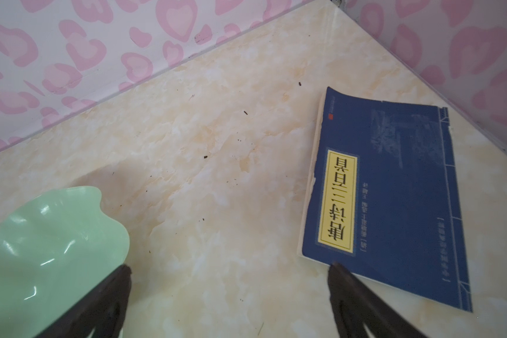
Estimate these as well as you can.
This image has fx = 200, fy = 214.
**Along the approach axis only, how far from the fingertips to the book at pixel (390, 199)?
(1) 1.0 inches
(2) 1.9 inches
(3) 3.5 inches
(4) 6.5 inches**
3

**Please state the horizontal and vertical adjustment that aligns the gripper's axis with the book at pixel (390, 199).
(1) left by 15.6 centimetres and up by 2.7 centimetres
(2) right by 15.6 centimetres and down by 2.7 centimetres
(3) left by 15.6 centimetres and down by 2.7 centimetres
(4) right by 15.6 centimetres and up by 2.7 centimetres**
2

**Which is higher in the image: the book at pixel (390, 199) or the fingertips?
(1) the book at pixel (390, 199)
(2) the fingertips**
1

